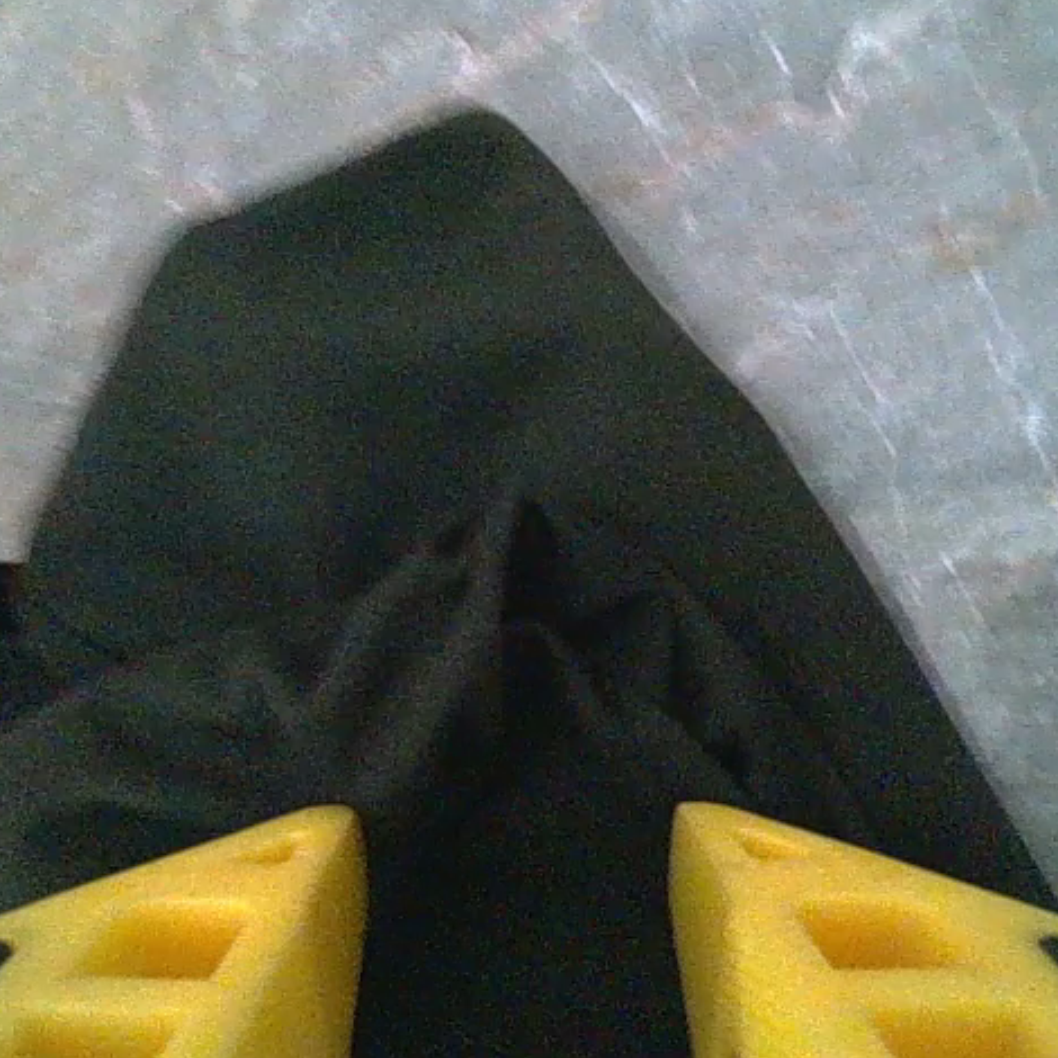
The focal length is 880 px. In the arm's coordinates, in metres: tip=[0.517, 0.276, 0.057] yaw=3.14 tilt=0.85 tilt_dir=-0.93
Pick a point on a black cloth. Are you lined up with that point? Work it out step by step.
Black cloth: pixel (419, 539)
Spot straight below the gripper: (568, 832)
Error right in the picture ≈ -0.029 m
Error up in the picture ≈ 0.039 m
Picture right, in the arm's axes = (cos(yaw), sin(yaw)) = (cos(3.14), sin(3.14)) = (-1.000, 0.002)
Picture up, in the arm's axes = (-sin(yaw), cos(yaw)) = (-0.002, -1.000)
Move = error right × picture right + error up × picture up = -0.029 × (-1.000, 0.002) + 0.039 × (-0.002, -1.000) = (0.029, -0.039) m
New position = tip + move = (0.517, 0.276) + (0.029, -0.039) = (0.546, 0.237) m
Distance to move = √(0.029² + (-0.039)²) = 0.049 m
Lined up (within 0.02 m)? 0.049 ≥ 0.02, so no
